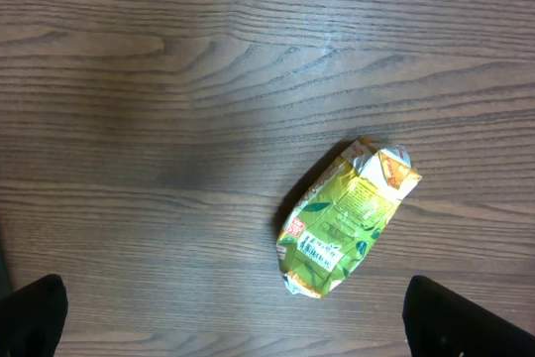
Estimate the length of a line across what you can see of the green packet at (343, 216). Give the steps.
Physical size ≈ 6.4 cm
Endpoints: (308, 190), (374, 240)
Size in the image = sqrt((374 - 308)^2 + (240 - 190)^2) = 83 px
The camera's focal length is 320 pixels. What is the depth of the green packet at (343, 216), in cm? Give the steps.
Distance = focal length * physical size / size in the image = 320 * 6.4 / 83 = 24.7 cm
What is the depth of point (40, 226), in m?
0.30
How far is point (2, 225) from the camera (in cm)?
29.8
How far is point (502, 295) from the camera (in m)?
0.32
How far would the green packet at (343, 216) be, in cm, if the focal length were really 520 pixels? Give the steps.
Distance = focal length * physical size / size in the image = 520 * 6.4 / 83 = 40.1 cm
